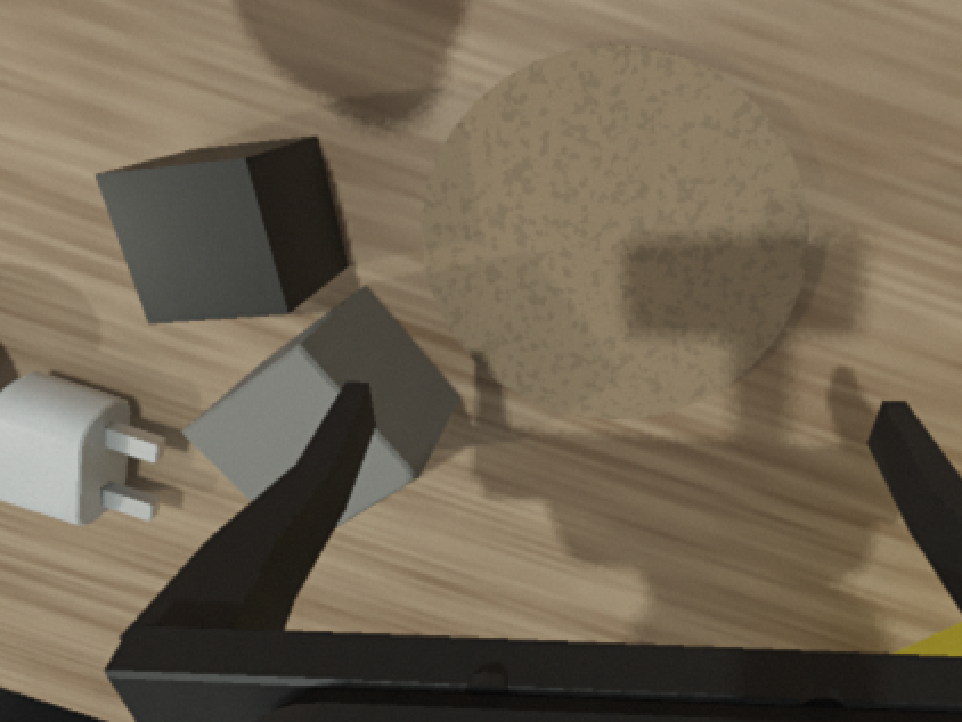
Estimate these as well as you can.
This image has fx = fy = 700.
[INFO] remaining stroke from the jaw tips to the block at (308, 386) (millimeters): 22
[INFO] distance from fingertips to the cube at (226, 228) (millimeters): 91
[INFO] fingertip proximity the surface at (573, 511) or the charger: surface at (573, 511)
[INFO] camera depth of the surface at (721, 165) (millimeters): 158
[INFO] the block at (308, 386) left/right of gripper: left
[INFO] L/R of the surface at (721, 165) w.r.t. gripper: right
